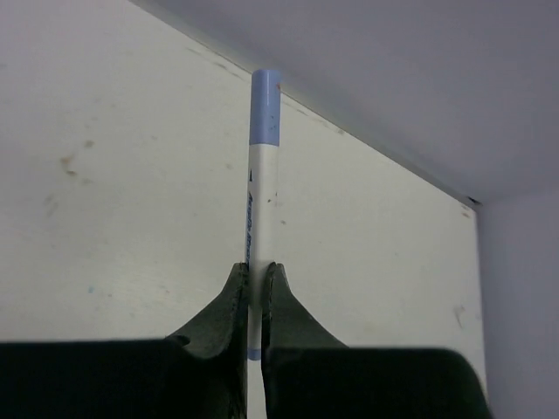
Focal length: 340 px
Estimate the camera's range to point <389, 60>. Measure in centimeters. Roughly is fine. Format: JSON
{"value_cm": 48}
is the camera less than 90 cm away from point <333, 203>
Format: JSON
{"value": true}
camera distance: point <214, 202> less than point <25, 218>? Format: JSON
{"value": false}
Give an estimate of the distance between point <490, 67> and point <323, 184>. Measure in centimeters. Roughly is fine. Format: JSON
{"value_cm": 28}
Distance of point <431, 337> from camera < 90 cm? Format: JSON
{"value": true}
Depth of point <323, 184> from the viewer, in centimeters? Roughly is fine. Format: JSON
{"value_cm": 55}
Looking at this photo, what's the depth of point <490, 67>, in centimeters? Roughly is fine. Format: JSON
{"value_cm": 47}
